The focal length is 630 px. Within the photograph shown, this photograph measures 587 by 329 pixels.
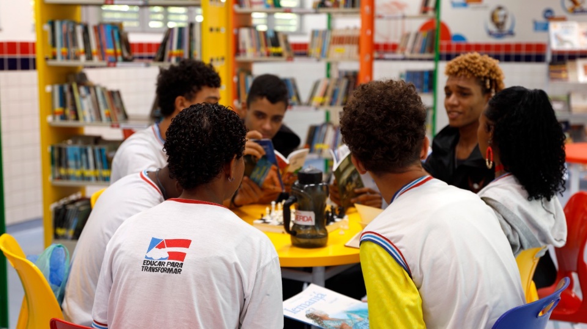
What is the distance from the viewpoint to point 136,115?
528 cm

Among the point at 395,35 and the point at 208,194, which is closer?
the point at 208,194

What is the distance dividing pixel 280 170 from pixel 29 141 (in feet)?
12.1

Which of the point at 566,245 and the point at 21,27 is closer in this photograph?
the point at 566,245

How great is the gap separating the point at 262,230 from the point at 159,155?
26.0 inches

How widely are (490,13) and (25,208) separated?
19.4 feet

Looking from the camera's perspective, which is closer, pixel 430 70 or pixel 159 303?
pixel 159 303

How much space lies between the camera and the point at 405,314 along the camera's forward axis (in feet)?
4.81

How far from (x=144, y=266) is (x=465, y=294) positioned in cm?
75

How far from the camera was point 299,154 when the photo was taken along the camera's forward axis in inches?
120

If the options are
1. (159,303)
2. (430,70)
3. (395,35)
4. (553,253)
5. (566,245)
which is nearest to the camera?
(159,303)

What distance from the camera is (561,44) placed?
7.08m

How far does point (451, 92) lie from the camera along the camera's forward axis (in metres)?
3.13

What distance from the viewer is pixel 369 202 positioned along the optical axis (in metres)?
2.96

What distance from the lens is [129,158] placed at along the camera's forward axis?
112 inches

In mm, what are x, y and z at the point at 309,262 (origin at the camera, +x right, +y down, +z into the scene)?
(58, 351, 2273)

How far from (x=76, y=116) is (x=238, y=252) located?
384 cm

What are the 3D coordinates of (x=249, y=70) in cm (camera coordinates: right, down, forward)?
(-41, -87, 588)

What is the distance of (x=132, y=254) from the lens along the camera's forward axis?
149 cm

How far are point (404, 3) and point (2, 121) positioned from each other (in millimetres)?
5324

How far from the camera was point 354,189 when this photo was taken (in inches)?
118

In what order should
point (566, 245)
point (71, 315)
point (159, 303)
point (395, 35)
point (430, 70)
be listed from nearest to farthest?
point (159, 303) → point (71, 315) → point (566, 245) → point (430, 70) → point (395, 35)

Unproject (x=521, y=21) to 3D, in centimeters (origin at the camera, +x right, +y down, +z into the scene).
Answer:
(287, -179, 798)
